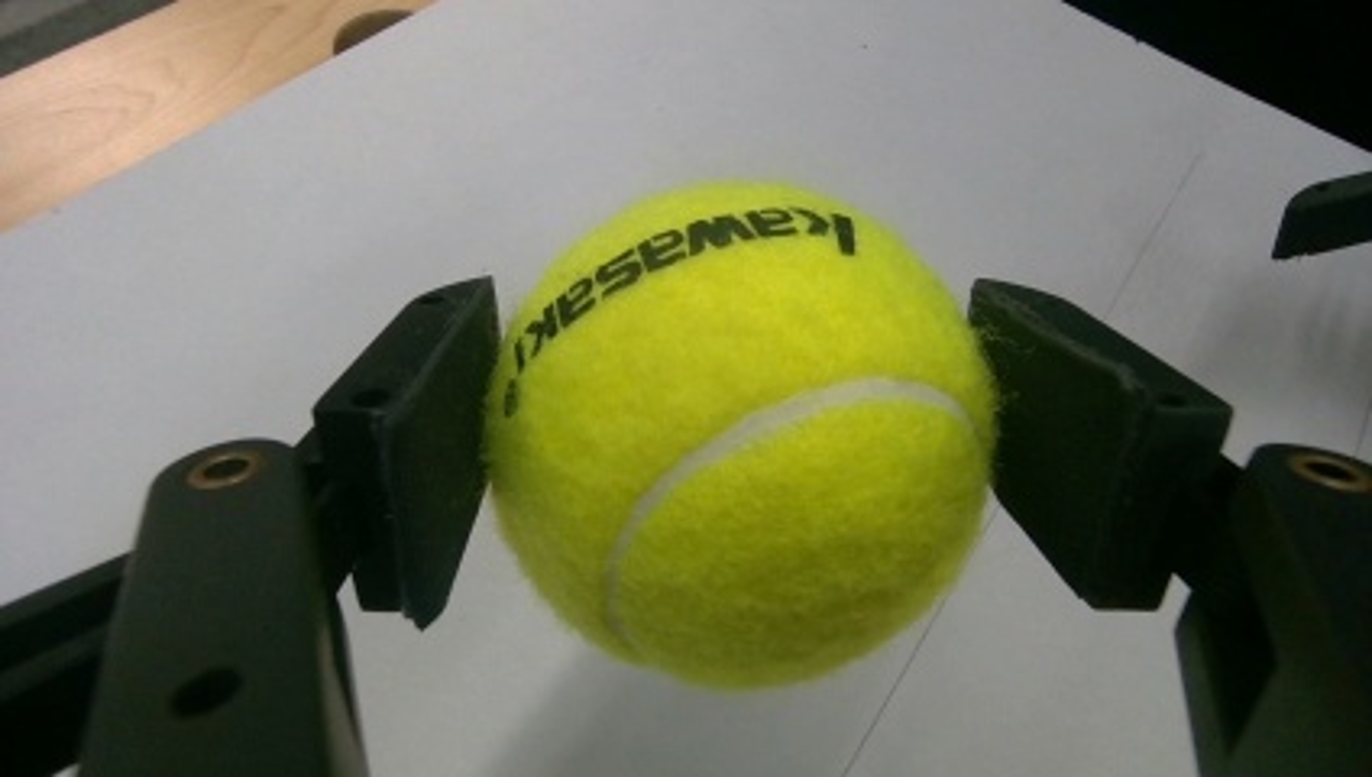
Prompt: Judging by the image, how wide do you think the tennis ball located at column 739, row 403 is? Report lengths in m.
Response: about 0.067 m

